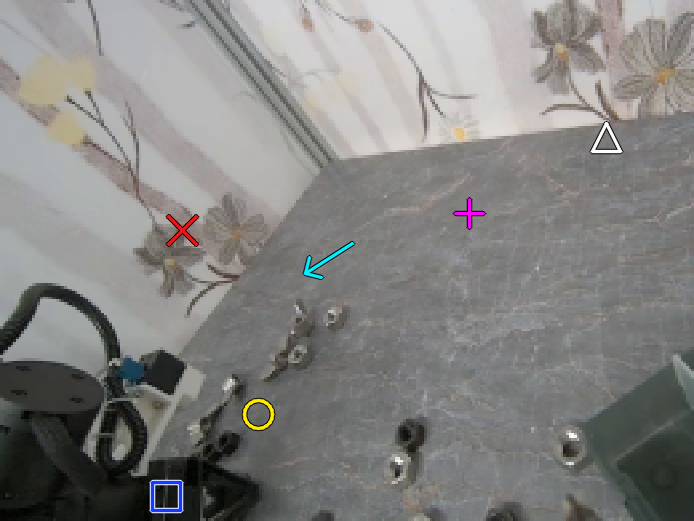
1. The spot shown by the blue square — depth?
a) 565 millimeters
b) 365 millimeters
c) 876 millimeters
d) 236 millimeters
b
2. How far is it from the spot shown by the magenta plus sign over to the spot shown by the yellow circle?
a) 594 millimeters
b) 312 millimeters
b
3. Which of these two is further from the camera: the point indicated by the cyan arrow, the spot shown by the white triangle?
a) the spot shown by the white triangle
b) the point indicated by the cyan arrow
b
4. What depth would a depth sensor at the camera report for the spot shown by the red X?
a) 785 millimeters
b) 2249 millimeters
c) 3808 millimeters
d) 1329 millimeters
a
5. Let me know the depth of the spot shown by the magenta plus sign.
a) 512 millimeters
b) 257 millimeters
a
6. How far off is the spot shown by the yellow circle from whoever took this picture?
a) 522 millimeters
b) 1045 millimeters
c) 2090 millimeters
a
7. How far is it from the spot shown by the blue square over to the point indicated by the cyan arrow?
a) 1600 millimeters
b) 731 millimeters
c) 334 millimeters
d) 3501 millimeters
c
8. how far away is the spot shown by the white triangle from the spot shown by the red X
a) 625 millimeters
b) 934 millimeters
a
